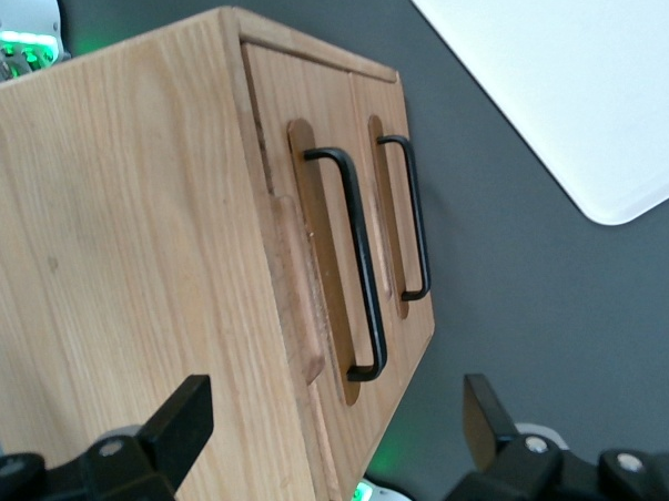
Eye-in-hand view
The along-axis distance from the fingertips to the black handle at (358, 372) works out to 5.8 inches.
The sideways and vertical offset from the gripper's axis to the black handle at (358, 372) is 0.3 inches to the right and 2.6 inches down.
